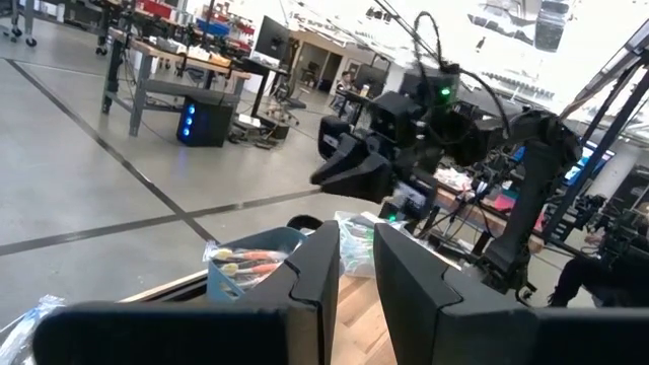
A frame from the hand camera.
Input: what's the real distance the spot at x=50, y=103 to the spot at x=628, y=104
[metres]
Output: 4.62 m
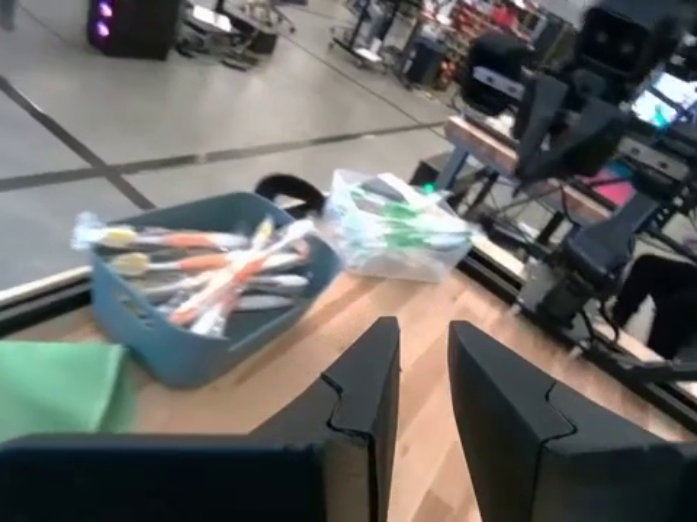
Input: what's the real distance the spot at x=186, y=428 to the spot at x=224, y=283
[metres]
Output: 0.13 m
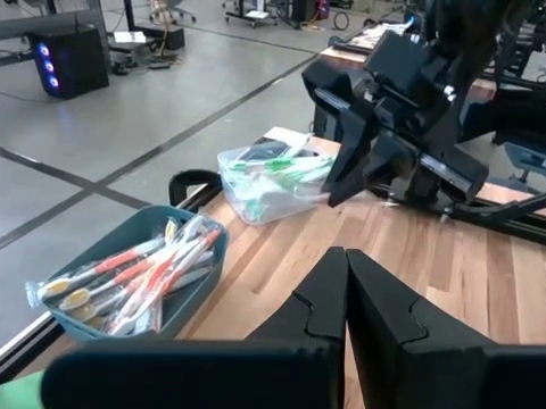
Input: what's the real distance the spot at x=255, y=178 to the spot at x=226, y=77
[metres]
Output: 3.86 m
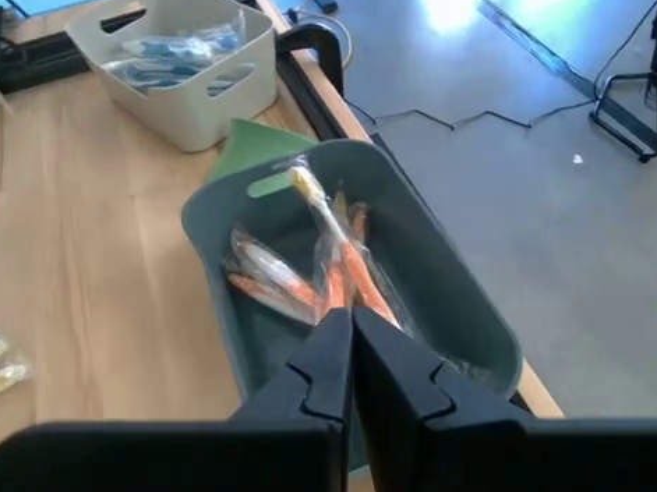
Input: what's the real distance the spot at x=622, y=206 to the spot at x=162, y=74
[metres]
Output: 1.46 m
